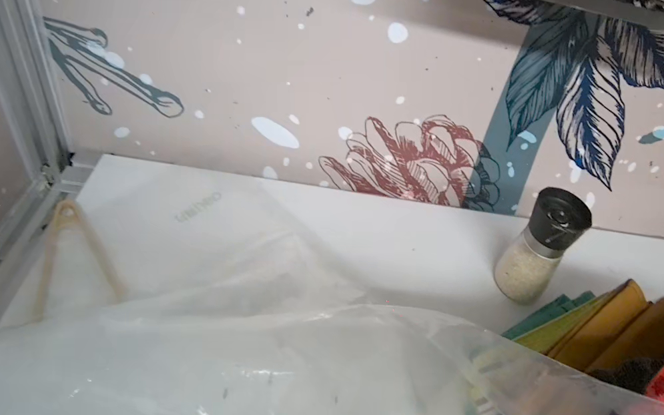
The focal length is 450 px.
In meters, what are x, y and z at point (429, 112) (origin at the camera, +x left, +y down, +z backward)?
(-0.131, -0.118, -0.580)

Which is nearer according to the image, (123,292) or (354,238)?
(123,292)

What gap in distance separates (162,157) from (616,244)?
662 mm

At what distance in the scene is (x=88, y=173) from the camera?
0.59 meters

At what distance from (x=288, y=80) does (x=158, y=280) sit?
0.26 m

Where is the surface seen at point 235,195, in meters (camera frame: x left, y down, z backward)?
(0.117, -0.015, -0.587)

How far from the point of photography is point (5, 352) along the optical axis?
428 millimetres

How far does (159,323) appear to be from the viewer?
458 millimetres

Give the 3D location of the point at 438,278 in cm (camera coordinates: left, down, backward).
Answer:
(-13.2, 8.1, -53.8)

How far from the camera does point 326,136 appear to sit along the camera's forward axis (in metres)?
0.61

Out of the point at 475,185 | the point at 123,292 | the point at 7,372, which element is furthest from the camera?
the point at 475,185

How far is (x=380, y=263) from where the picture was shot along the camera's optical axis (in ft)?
1.78

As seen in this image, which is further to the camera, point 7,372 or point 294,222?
point 294,222

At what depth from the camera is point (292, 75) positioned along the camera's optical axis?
21.85 inches

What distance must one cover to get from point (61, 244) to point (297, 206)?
249 mm

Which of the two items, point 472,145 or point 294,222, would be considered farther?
point 472,145

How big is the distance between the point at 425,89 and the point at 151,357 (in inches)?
16.02

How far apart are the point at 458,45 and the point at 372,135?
0.511 feet

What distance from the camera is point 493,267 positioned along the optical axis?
1.846 ft

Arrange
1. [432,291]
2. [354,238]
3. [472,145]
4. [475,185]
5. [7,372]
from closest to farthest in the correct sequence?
[7,372] → [432,291] → [354,238] → [472,145] → [475,185]

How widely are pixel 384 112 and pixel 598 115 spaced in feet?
0.97

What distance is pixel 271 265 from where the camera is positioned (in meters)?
0.52

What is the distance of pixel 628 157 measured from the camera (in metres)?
0.61
